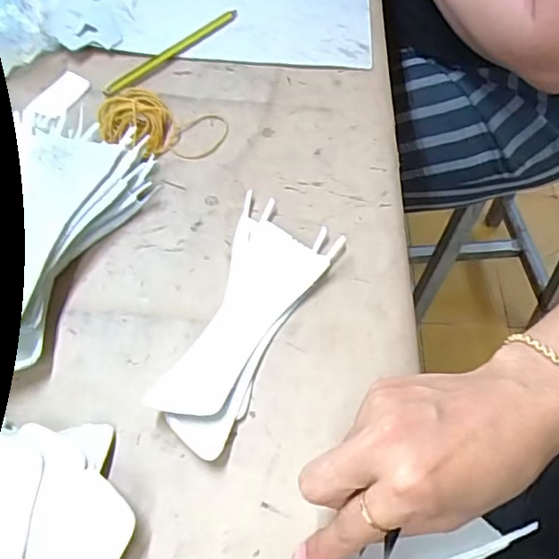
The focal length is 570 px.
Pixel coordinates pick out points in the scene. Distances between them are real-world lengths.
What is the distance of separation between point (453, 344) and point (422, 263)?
0.217 metres

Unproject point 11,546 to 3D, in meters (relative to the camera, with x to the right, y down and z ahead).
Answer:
(-0.133, 0.133, 0.282)

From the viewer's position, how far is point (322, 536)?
27.5 cm

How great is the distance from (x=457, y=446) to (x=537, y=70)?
1.423 feet

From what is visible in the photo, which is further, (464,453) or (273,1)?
(273,1)

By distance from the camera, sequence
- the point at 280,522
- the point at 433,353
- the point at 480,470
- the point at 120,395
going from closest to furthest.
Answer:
1. the point at 480,470
2. the point at 280,522
3. the point at 120,395
4. the point at 433,353

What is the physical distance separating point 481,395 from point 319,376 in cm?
10.7

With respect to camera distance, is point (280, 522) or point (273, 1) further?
point (273, 1)

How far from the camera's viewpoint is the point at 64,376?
344mm

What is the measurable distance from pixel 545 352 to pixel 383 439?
0.314ft

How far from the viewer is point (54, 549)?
28.1 cm

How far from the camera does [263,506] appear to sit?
1.010 ft

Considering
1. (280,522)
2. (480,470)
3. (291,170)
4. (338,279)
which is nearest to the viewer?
(480,470)

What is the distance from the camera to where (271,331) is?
36.3 cm

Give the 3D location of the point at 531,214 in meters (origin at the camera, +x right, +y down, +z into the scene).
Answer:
(0.625, -0.162, 1.404)

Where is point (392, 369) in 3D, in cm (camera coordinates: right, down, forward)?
(7.1, 5.7, 35.6)

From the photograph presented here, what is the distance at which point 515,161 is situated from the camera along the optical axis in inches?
26.94

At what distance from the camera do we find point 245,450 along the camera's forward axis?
324 mm

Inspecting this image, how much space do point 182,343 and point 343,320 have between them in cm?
10.5

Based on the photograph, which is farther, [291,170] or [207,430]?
[291,170]

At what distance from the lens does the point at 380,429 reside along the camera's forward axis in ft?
0.840

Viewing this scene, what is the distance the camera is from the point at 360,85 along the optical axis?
19.84 inches

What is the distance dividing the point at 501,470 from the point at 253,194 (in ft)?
0.854
